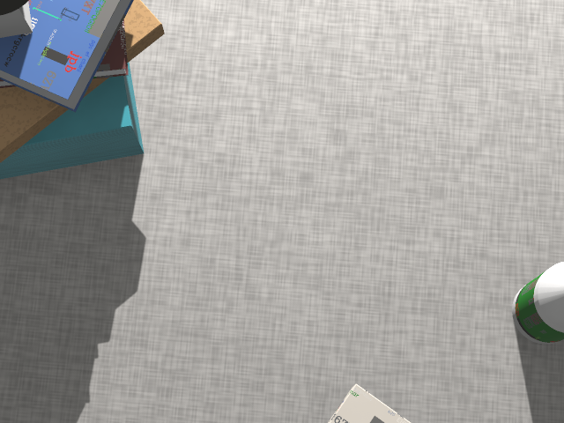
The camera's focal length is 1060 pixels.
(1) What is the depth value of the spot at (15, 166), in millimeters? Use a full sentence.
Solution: From where the picture was taken, the spot at (15, 166) is about 1018 mm away.
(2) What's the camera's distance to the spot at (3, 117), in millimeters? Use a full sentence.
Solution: In camera coordinates, the spot at (3, 117) has a depth of 944 mm.
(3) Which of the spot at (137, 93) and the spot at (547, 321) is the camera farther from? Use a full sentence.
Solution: Seen from the camera, of the spot at (137, 93) and the spot at (547, 321) the further one is the spot at (137, 93).
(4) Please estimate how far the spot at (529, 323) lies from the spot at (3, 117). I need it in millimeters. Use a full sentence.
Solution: The actual distance between the spot at (529, 323) and the spot at (3, 117) is close to 509 mm.
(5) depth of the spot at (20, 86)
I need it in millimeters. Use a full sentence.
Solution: From where the picture was taken, the spot at (20, 86) is about 932 mm away.
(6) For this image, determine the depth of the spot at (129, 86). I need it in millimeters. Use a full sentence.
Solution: Relative to the camera, the spot at (129, 86) sits at a depth of 1020 mm.
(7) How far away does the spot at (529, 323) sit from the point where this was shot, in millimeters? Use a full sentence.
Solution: From the viewpoint of this photo, the spot at (529, 323) is 972 mm away.
